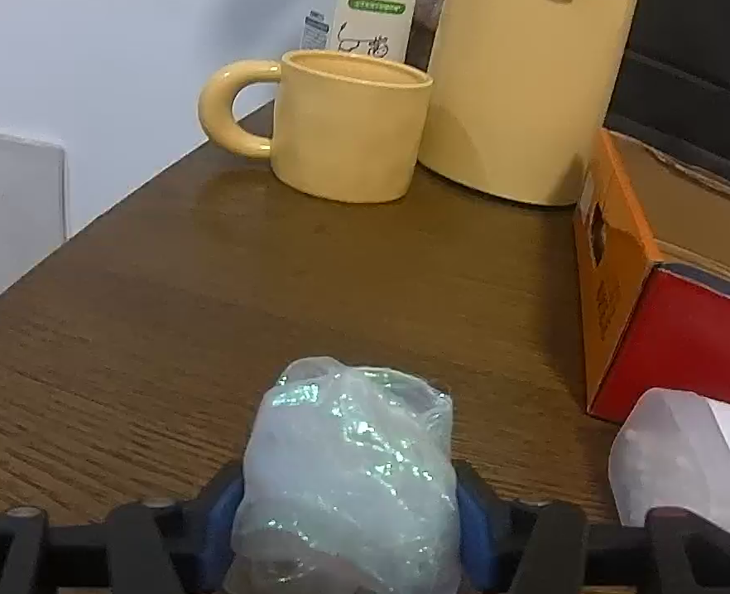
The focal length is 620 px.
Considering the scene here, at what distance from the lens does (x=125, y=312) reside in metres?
0.243

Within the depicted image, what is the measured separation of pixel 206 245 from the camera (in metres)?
0.301

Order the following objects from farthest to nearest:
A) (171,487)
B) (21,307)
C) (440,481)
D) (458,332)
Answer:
(458,332)
(21,307)
(171,487)
(440,481)

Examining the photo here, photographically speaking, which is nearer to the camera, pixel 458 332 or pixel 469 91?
pixel 458 332

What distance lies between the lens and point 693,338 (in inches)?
8.09

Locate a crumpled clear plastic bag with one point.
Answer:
[343, 499]

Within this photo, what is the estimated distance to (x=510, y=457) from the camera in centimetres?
21.2

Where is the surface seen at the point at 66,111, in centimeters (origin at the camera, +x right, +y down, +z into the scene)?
(-40.8, -25.9, 75.5)

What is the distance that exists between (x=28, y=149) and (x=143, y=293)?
0.694m

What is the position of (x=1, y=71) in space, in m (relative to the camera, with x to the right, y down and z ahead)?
(-0.524, -0.333, 0.743)

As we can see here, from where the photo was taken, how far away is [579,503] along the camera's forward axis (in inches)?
7.77

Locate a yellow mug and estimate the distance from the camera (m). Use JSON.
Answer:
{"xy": [343, 124], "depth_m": 0.346}

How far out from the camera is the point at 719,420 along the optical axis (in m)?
0.176

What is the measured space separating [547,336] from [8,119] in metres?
0.835

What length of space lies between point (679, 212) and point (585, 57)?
12.8 cm

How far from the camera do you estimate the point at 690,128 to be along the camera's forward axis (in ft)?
1.645

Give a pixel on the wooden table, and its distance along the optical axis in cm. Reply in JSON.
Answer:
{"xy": [155, 349], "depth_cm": 22.8}

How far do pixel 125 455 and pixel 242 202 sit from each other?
198mm

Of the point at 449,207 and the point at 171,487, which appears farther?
the point at 449,207

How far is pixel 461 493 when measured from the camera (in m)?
0.124
